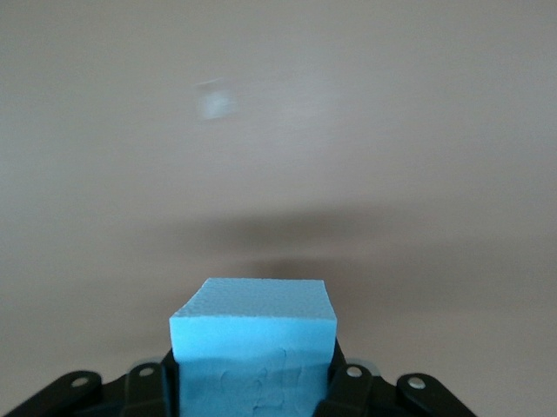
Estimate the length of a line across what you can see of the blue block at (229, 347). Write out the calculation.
Physical size ≈ 5.8 cm
Edge pixels: (172, 347), (333, 347)
Size in the image = 333 - 172 = 161 px
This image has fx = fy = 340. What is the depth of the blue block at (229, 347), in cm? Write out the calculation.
Depth = focal length * physical size / size in the image = 340 * 5.8 / 161 = 12.2 cm
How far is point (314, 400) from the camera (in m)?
0.121
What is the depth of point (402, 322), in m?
0.280
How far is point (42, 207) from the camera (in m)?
0.274
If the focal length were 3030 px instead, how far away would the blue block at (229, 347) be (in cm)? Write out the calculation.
Depth = focal length * physical size / size in the image = 3030 * 5.8 / 161 = 109.2 cm
